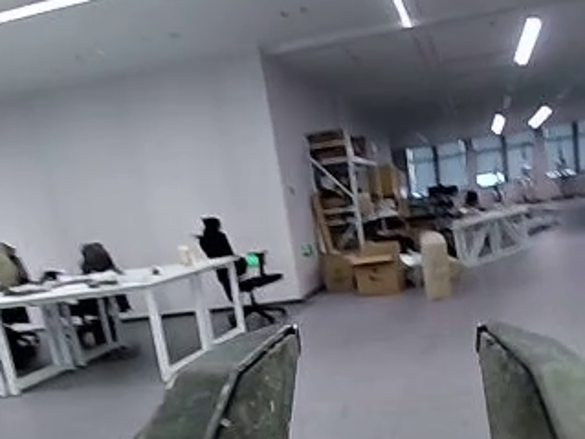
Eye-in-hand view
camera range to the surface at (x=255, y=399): 2.9 inches
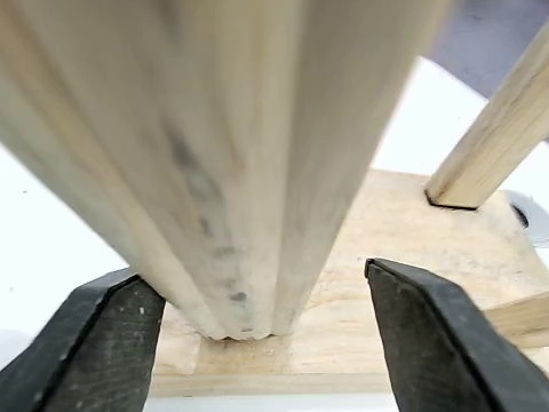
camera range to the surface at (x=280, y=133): 1.7 inches
